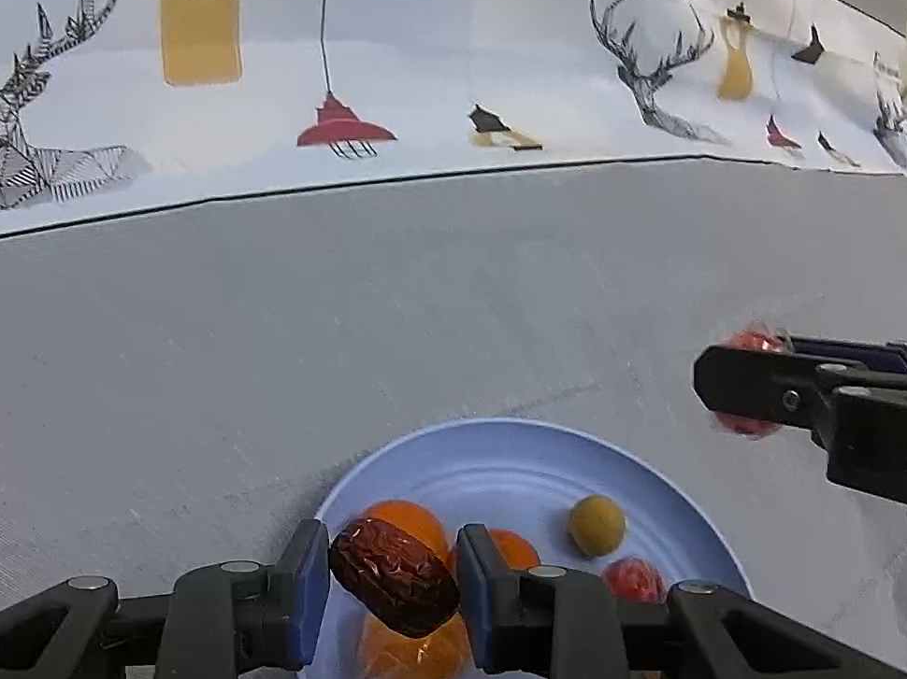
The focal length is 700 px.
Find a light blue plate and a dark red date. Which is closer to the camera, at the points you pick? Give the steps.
Light blue plate: pixel (508, 473), depth ≈ 30.9 cm
Dark red date: pixel (378, 562), depth ≈ 13.6 cm
Compare the depths: 13.6 < 30.9
Closer to the camera: dark red date
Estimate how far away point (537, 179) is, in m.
0.520
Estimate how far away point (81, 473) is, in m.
0.271
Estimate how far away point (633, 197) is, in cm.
53.7
